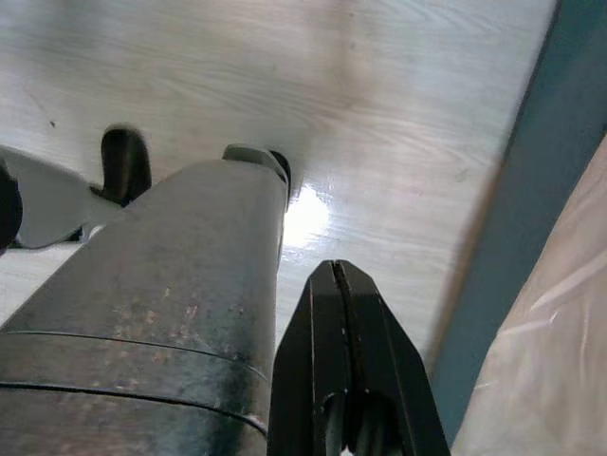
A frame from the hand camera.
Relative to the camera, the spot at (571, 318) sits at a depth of 29.7 centimeters.
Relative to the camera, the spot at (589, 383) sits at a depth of 27.2 centimeters.
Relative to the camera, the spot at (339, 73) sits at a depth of 53.7 centimeters.
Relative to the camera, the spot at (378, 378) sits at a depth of 6.7 centimeters.
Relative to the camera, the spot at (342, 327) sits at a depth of 7.6 centimeters.
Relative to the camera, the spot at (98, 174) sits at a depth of 56.5 centimeters.
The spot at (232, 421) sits 8.4 centimeters from the camera.
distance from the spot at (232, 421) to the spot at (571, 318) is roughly 31.1 centimeters
